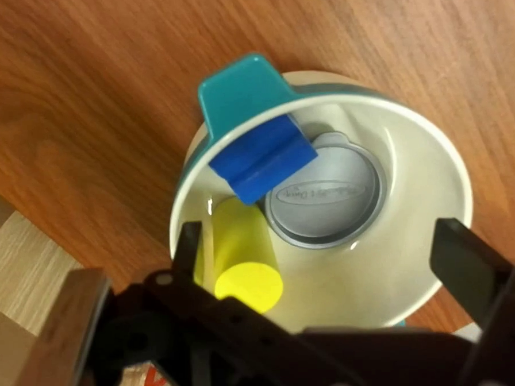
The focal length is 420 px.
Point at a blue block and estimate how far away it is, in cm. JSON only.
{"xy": [262, 159], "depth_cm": 17.7}
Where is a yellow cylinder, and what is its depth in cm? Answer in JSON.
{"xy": [249, 285], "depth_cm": 17.9}
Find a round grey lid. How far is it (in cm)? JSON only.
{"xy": [326, 195], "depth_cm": 22.2}
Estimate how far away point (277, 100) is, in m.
0.145
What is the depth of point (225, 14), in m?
0.191
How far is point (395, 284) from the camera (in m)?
0.200
